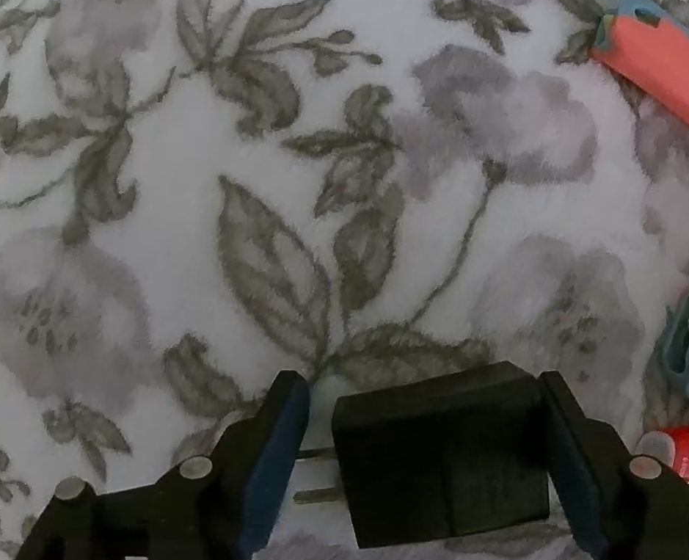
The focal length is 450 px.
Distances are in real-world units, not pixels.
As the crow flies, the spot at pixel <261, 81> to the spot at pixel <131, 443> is 0.12 m.
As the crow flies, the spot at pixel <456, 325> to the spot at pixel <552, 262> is 0.04 m.
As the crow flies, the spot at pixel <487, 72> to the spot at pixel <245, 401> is 0.13 m.
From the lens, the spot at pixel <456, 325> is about 0.13 m away.
